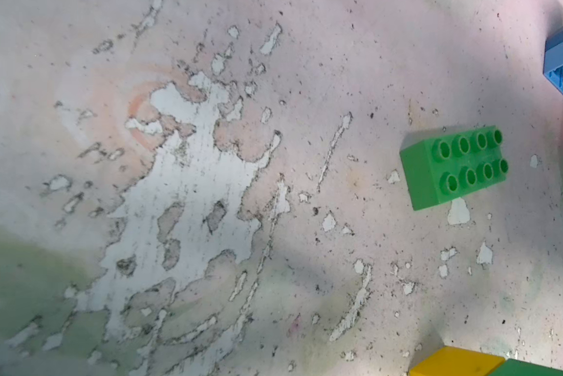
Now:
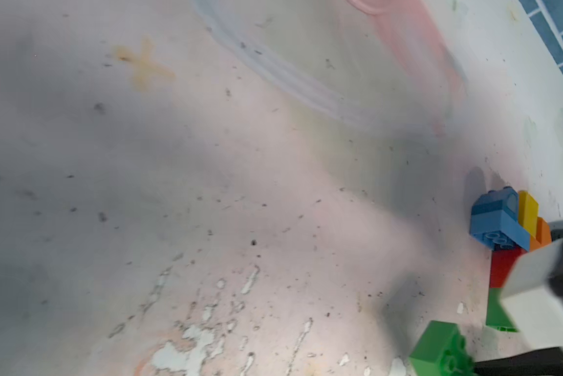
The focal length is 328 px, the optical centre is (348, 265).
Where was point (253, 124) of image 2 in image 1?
out of view
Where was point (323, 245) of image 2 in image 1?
[362, 28]
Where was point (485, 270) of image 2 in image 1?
[562, 124]
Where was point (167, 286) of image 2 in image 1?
[165, 12]
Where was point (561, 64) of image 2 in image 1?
out of view
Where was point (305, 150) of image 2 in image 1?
out of view
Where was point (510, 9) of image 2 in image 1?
out of view
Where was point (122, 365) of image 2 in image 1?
[114, 94]
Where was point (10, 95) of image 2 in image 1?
out of view
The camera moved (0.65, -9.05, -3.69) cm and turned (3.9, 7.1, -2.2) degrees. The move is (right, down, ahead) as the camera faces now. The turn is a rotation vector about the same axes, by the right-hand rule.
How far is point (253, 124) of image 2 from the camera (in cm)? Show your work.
Same point in image 1: out of view, so can't triangulate
Estimated depth: about 18.5 cm
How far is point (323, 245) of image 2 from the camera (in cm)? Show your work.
Same point in image 1: (362, 28)
Lens distortion: small, but non-square pixels can throw off triangulation
Estimated depth: about 21.3 cm
